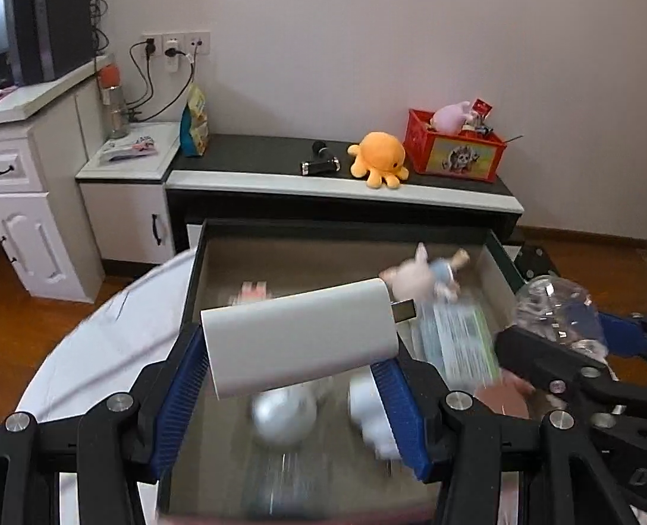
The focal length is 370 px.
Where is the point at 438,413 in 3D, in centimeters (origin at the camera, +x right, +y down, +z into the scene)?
(2.7, 3.5, 7.7)

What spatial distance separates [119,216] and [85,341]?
3.007ft

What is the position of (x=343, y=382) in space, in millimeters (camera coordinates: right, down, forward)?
(16, 90, 265)

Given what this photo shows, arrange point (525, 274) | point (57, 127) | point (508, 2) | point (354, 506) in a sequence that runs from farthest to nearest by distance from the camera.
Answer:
1. point (525, 274)
2. point (508, 2)
3. point (57, 127)
4. point (354, 506)

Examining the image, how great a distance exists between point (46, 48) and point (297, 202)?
2.931ft

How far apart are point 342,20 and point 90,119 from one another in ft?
2.934

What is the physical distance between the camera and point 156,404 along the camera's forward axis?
7.3 cm

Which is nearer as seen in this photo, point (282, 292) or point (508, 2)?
point (282, 292)

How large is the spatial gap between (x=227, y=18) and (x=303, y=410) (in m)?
1.206

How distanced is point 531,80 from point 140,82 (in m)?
1.516

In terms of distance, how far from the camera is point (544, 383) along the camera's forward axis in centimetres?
11.0

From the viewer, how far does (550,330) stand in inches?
5.96

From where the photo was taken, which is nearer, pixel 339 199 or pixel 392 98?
pixel 339 199

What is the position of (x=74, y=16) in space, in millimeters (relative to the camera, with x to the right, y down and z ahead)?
(-738, -742, 726)

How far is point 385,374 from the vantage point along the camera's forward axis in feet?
0.330

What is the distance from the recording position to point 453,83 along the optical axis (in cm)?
119.2

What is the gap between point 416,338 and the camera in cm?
29.6

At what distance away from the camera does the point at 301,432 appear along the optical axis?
0.646 ft

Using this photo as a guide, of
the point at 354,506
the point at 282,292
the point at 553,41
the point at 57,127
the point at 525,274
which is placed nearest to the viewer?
the point at 354,506

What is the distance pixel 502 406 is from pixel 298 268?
21.1cm

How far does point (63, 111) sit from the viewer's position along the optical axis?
77.9cm

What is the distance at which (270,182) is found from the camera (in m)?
1.034
